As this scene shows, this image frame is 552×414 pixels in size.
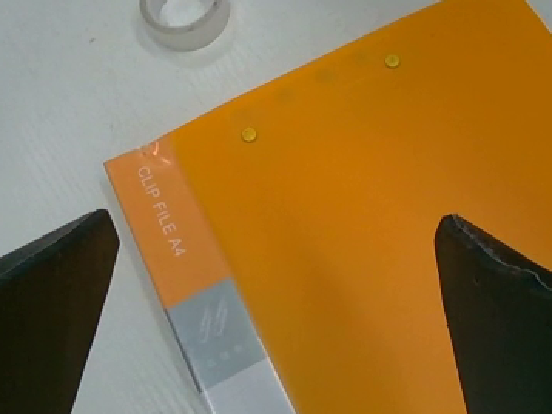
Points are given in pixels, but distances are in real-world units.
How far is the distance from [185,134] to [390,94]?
0.111 meters

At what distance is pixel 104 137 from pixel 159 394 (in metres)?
0.142

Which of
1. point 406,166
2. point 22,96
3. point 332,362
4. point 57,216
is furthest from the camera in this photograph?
point 22,96

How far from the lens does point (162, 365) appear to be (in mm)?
301

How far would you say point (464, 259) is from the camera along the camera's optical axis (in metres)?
0.127

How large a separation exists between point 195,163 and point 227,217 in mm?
34

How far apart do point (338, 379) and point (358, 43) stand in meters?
0.175

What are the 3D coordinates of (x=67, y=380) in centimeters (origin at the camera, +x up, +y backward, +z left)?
(-3.5, -12.6, 4.2)

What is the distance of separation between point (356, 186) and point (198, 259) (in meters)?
0.086

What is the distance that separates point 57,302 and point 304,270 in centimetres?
18.2

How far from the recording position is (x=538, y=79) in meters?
0.312

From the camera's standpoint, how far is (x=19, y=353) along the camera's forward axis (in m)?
0.105

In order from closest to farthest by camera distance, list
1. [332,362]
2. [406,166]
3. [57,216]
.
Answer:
[332,362] → [406,166] → [57,216]

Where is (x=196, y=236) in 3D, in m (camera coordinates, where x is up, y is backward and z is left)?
(-0.014, -0.302, 0.039)

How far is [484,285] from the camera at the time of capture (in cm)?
11.3

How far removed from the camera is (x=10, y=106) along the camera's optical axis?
356 mm

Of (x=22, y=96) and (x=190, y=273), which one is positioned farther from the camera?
(x=22, y=96)

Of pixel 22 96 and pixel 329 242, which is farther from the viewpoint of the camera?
pixel 22 96

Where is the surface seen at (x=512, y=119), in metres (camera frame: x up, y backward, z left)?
(0.046, -0.306, -0.123)

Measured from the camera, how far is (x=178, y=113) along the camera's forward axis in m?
0.340

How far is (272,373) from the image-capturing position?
28.0cm

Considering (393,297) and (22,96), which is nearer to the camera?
(393,297)

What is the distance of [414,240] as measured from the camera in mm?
292
